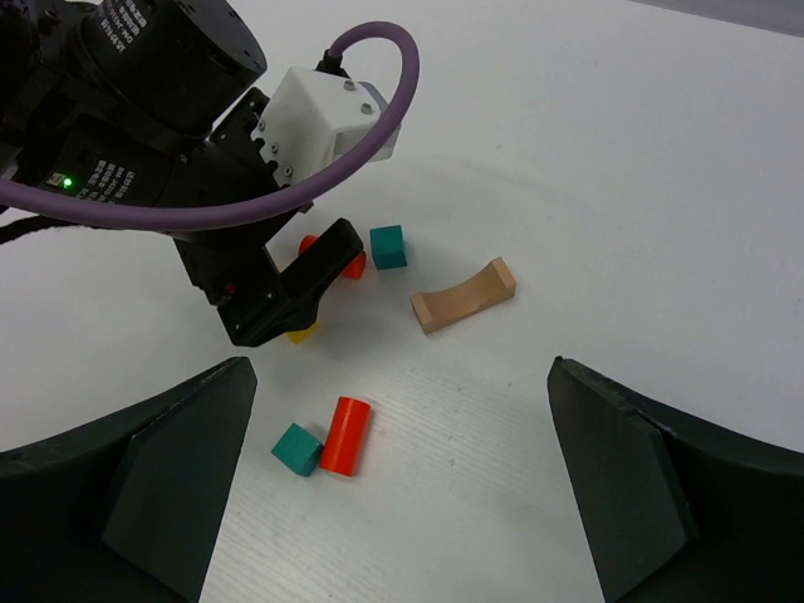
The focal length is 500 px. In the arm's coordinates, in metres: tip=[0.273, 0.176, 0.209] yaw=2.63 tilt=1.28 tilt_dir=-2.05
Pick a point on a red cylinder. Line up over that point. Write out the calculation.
Red cylinder: at (349, 421)
Going straight down, the gripper lands at: (439, 455)
Error right in the picture ≈ -0.059 m
Error up in the picture ≈ 0.021 m
Picture right, in the arm's axes = (cos(yaw), sin(yaw)) = (cos(2.63), sin(2.63)) = (-0.872, 0.490)
Picture up, in the arm's axes = (-sin(yaw), cos(yaw)) = (-0.490, -0.872)
Move = error right × picture right + error up × picture up = -0.059 × (-0.872, 0.490) + 0.021 × (-0.490, -0.872) = (0.041, -0.047) m
Goal = tip + move = (0.273, 0.176) + (0.041, -0.047) = (0.314, 0.129) m
Length of the move = √(0.041² + (-0.047)²) = 0.062 m
Lined up before the move (within 0.02 m)? 0.062 ≥ 0.02, so no
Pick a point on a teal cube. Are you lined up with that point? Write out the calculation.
Teal cube: at (297, 449)
Going straight down, the gripper lands at: (439, 455)
Error right in the picture ≈ -0.093 m
Error up in the picture ≈ 0.003 m
Picture right, in the arm's axes = (cos(yaw), sin(yaw)) = (cos(2.63), sin(2.63)) = (-0.872, 0.490)
Picture up, in the arm's axes = (-sin(yaw), cos(yaw)) = (-0.490, -0.872)
Move = error right × picture right + error up × picture up = -0.093 × (-0.872, 0.490) + 0.003 × (-0.490, -0.872) = (0.080, -0.048) m
Goal = tip + move = (0.273, 0.176) + (0.080, -0.048) = (0.353, 0.128) m
Length of the move = √(0.080² + (-0.048)²) = 0.093 m
Lined up (within 0.02 m)? 0.093 ≥ 0.02, so no
